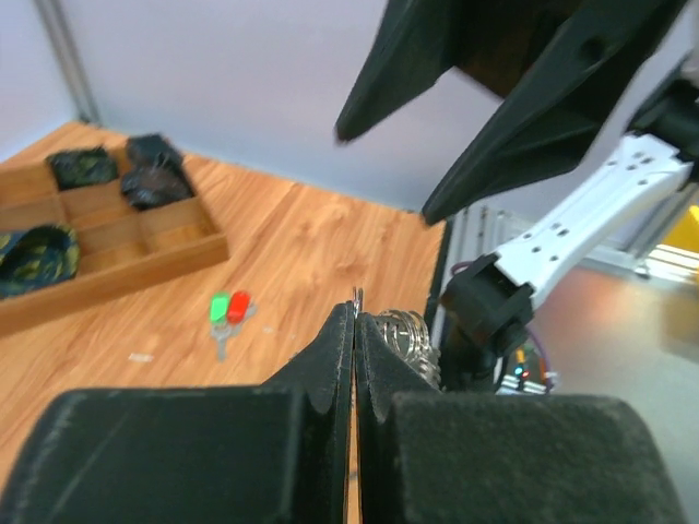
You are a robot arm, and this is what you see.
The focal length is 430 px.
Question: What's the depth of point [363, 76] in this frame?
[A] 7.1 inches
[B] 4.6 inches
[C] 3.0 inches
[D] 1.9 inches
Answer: A

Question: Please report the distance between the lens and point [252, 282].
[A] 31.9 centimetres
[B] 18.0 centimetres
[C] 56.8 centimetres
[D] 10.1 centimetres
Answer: C

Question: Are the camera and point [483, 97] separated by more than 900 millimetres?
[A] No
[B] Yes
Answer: A

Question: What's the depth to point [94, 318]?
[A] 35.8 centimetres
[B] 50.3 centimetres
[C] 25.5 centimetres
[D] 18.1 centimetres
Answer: B

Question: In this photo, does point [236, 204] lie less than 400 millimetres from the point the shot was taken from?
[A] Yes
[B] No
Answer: B

